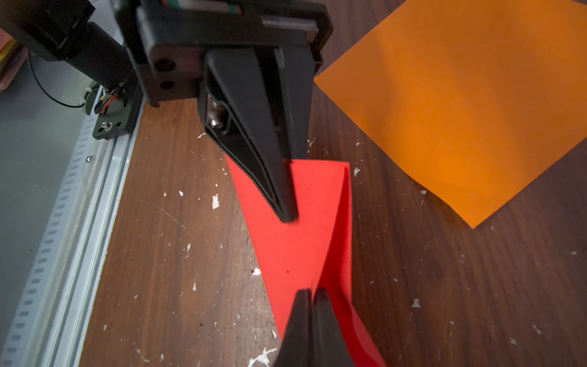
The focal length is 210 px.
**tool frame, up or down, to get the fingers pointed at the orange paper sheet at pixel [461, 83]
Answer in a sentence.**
Move the gripper up.

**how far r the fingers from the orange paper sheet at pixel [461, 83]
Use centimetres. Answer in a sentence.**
I estimate 20.5 cm.

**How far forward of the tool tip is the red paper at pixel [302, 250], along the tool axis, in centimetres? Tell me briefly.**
2.0 cm more.

